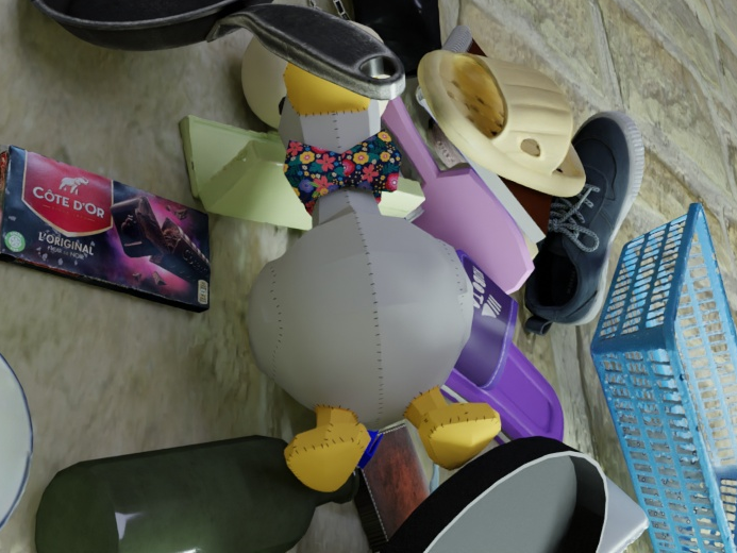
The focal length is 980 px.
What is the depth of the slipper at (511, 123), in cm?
84.7
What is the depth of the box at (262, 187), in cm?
75.3
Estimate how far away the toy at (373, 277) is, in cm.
62.3
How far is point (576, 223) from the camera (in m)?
0.942
